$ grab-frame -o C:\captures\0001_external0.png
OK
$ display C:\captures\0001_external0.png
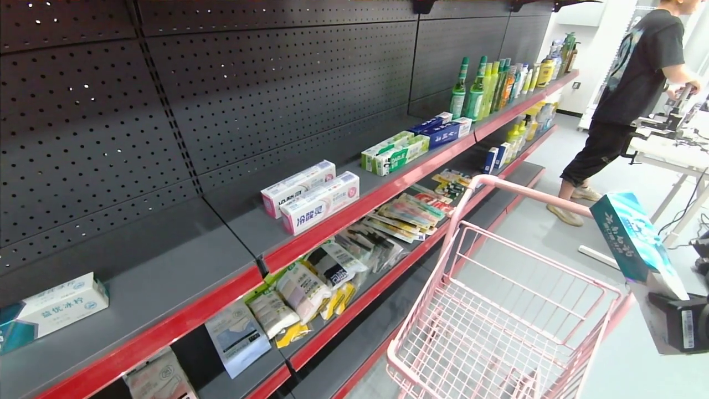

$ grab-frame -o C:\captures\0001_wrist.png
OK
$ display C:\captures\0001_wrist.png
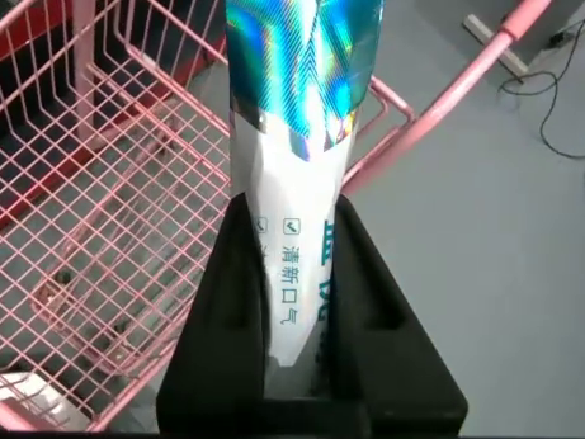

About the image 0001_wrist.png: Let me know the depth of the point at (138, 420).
0.97m

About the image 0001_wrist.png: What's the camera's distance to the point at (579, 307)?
1.54m

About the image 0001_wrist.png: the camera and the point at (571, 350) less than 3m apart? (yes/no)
Yes

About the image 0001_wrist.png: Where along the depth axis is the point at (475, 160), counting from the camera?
1.51m

